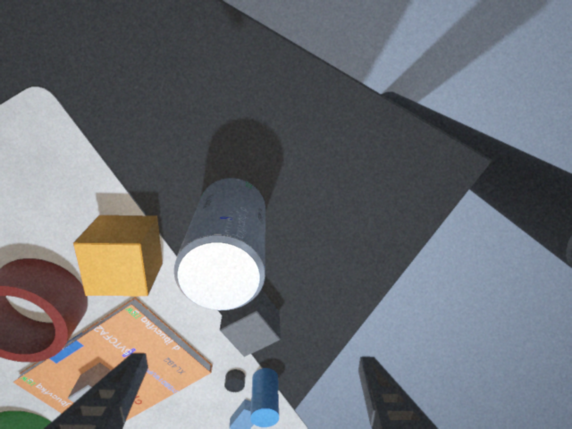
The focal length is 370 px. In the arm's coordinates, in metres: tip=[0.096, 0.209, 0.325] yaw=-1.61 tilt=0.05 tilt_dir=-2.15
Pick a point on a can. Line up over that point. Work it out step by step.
Can: at (223, 247)
Going straight down, the gripper lands at: (261, 168)
Gap right in the image ≈ -0.024 m
Gap up in the image ≈ -0.016 m
Image right, in the arm's axes = (cos(yaw), sin(yaw)) = (cos(-1.61), sin(-1.61)) = (-0.039, -0.999)
Image up, in the arm's axes = (-sin(yaw), cos(yaw)) = (0.999, -0.039)
Move = gap right * image right + gap up * image up = -0.024 * (-0.039, -0.999) + (-0.016) * (0.999, -0.039) = (-0.015, 0.025) m
Target = tip + move = (0.096, 0.209) + (-0.015, 0.025) = (0.081, 0.234) m
Distance to move = sqrt((-0.015)^2 + 0.025^2) = 0.029 m
Already lined up (within 0.02 m)? 0.029 >= 0.02, so no
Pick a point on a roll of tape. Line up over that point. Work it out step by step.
Roll of tape: at (49, 296)
Going straight down, the gripper lands at: (261, 168)
Gap right in the image ≈ -0.207 m
Gap up in the image ≈ -0.118 m
Image right, in the arm's axes = (cos(yaw), sin(yaw)) = (cos(-1.61), sin(-1.61)) = (-0.039, -0.999)
Image up, in the arm's axes = (-sin(yaw), cos(yaw)) = (0.999, -0.039)
Move = gap right * image right + gap up * image up = -0.207 * (-0.039, -0.999) + (-0.118) * (0.999, -0.039) = (-0.110, 0.211) m
Target = tip + move = (0.096, 0.209) + (-0.110, 0.211) = (-0.014, 0.420) m
Distance to move = sqrt((-0.110)^2 + 0.211^2) = 0.238 m
Already lined up (within 0.02 m)? 0.238 >= 0.02, so no
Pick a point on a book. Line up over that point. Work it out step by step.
Book: at (110, 349)
Going straight down, the gripper lands at: (261, 168)
Gap right in the image ≈ -0.177 m
Gap up in the image ≈ -0.218 m
Image right, in the arm's axes = (cos(yaw), sin(yaw)) = (cos(-1.61), sin(-1.61)) = (-0.039, -0.999)
Image up, in the arm's axes = (-sin(yaw), cos(yaw)) = (0.999, -0.039)
Move = gap right * image right + gap up * image up = -0.177 * (-0.039, -0.999) + (-0.218) * (0.999, -0.039) = (-0.211, 0.185) m
Target = tip + move = (0.096, 0.209) + (-0.211, 0.185) = (-0.115, 0.394) m
Distance to move = sqrt((-0.211)^2 + 0.185^2) = 0.281 m
Already lined up (within 0.02 m)? 0.281 >= 0.02, so no
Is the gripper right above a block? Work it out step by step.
Block: at (119, 255)
Going straight down, the gripper lands at: (261, 168)
Gap right in the image ≈ -0.126 m
Gap up in the image ≈ -0.061 m
Image right, in the arm's axes = (cos(yaw), sin(yaw)) = (cos(-1.61), sin(-1.61)) = (-0.039, -0.999)
Image up, in the arm's axes = (-sin(yaw), cos(yaw)) = (0.999, -0.039)
Move = gap right * image right + gap up * image up = -0.126 * (-0.039, -0.999) + (-0.061) * (0.999, -0.039) = (-0.056, 0.128) m
Target = tip + move = (0.096, 0.209) + (-0.056, 0.128) = (0.040, 0.337) m
Distance to move = sqrt((-0.056)^2 + 0.128^2) = 0.140 m
Lined up (within 0.02 m)? 0.140 >= 0.02, so no
